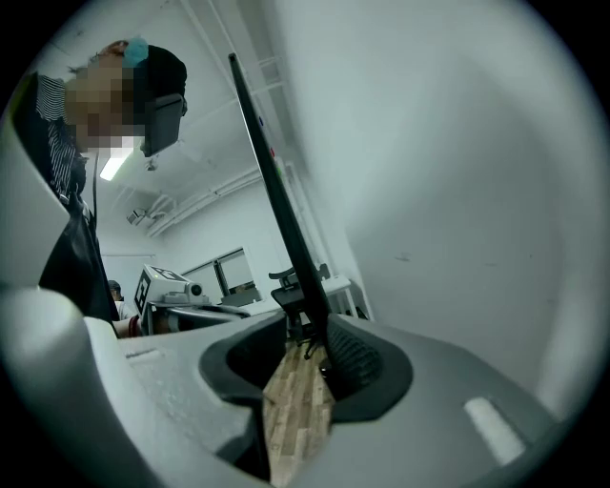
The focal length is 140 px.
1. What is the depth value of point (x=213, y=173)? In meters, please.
Close to 2.643 meters.
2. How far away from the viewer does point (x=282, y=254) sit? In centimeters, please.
About 243.0 centimeters.
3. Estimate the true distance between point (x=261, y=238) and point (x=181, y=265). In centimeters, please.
Approximately 211.4 centimeters.
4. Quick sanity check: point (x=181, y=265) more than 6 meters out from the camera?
no
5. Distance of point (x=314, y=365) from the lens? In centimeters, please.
150.1 centimeters from the camera.
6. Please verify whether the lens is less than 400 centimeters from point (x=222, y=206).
yes
